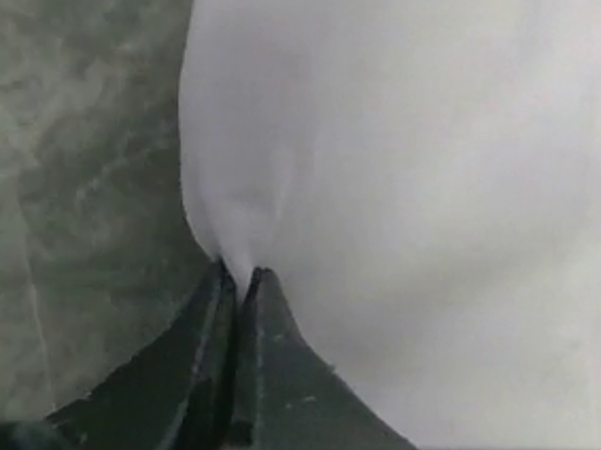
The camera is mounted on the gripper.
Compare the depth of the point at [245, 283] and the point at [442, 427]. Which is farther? the point at [442, 427]
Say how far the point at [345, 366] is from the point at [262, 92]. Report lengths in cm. about 5.4cm
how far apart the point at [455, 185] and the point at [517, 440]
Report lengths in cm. about 5.7cm
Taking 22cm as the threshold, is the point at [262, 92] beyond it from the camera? no
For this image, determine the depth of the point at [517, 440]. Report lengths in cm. about 17.6cm
